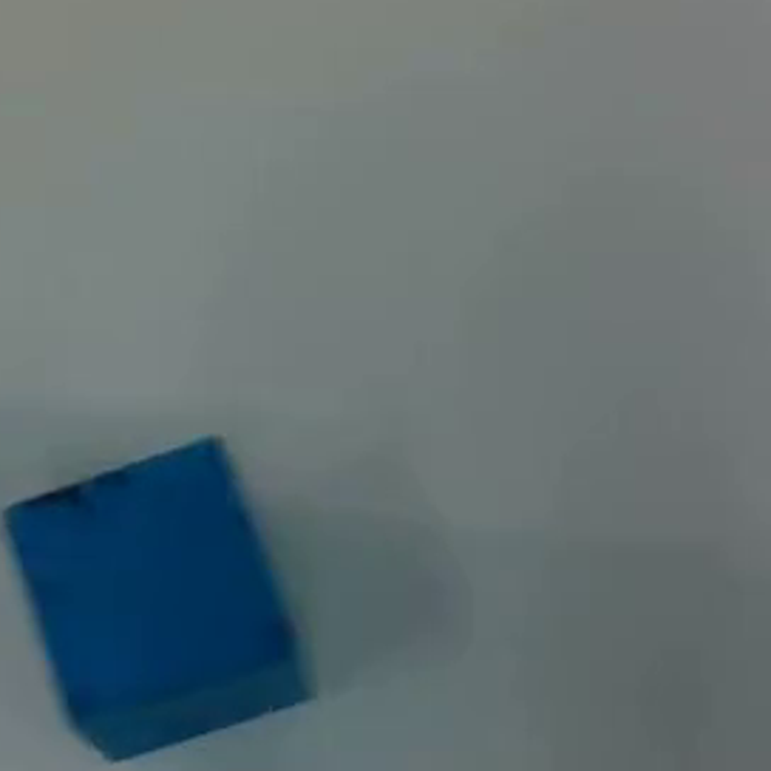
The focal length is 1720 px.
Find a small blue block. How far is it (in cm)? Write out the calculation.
Position in the image: (140, 556)
Opposite edges: (42, 642), (267, 564)
Size in pixels = √((267 - 42)² + (642 - 564)²) = 238 px
Real size ≈ 4.9 cm
Depth = focal length · real size / size in pixels = 1720 · 4.9 / 238 = 35.4 cm
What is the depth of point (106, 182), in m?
0.433
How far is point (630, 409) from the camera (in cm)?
39.8
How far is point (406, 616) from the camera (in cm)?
39.4
